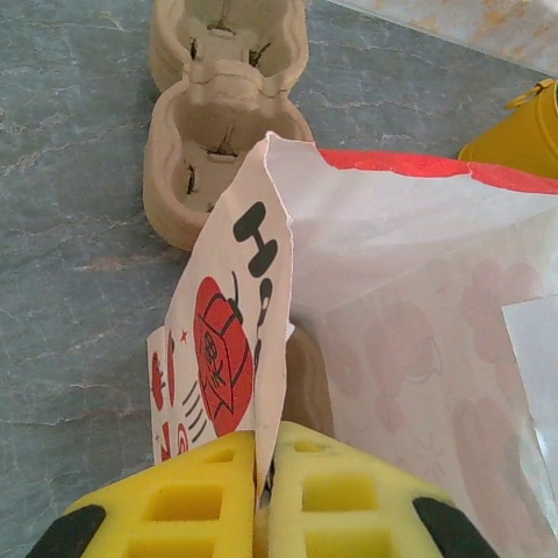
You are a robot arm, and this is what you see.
Q1. Is the brown pulp cup carrier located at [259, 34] at a distance of at most 80 centimetres from the gripper's fingertips, in a straight line? Answer yes or no.
A1. yes

Q2. In which horizontal direction in the image should the gripper be moved to line up with the paper bag located at [414, 255]?
A2. right

Q3. depth check: moving the paper bag located at [414, 255] to the brown pulp cup carrier, does it go closer to the camera or farther from it?
A3. farther

Q4. In the photo, compared with the paper bag located at [414, 255], is the brown pulp cup carrier down or up?
A4. up

